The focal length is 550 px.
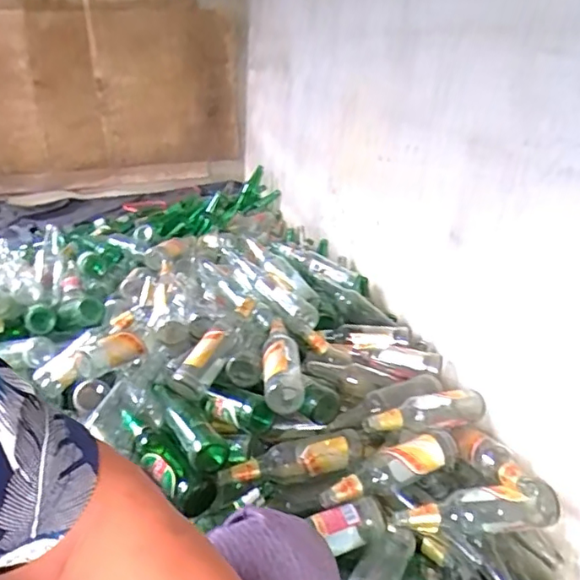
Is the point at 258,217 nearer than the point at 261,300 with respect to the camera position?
No

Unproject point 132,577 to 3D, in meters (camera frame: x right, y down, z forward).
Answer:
(-0.084, 0.153, 0.292)

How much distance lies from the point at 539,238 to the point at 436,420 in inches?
14.92

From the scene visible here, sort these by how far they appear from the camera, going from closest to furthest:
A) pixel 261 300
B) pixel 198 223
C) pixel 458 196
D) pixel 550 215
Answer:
pixel 550 215
pixel 458 196
pixel 261 300
pixel 198 223

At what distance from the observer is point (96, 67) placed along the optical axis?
2638 millimetres

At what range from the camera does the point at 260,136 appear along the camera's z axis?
2.318m

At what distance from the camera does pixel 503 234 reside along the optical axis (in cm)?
102.2

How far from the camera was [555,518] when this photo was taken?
871mm

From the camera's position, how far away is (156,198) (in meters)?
2.713

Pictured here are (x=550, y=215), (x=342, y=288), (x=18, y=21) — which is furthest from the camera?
(x=18, y=21)

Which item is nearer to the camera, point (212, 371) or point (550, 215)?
point (550, 215)

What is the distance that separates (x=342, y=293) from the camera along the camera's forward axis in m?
1.334

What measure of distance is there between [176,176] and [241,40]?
31.46 inches

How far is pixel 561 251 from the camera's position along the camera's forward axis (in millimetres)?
965

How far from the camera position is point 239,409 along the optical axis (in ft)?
3.214

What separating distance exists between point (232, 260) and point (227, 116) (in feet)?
4.482

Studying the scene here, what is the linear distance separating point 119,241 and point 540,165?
119.9cm

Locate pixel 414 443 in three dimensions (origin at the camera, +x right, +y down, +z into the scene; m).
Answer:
(0.216, 0.268, 0.955)

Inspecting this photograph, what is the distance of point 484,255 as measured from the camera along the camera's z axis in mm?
1089

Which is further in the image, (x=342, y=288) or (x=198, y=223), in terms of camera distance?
(x=198, y=223)

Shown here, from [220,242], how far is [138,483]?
140.9 cm

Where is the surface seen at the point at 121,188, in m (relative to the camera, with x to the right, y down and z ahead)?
(-0.833, -0.500, 2.712)

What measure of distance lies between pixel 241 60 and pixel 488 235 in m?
1.611
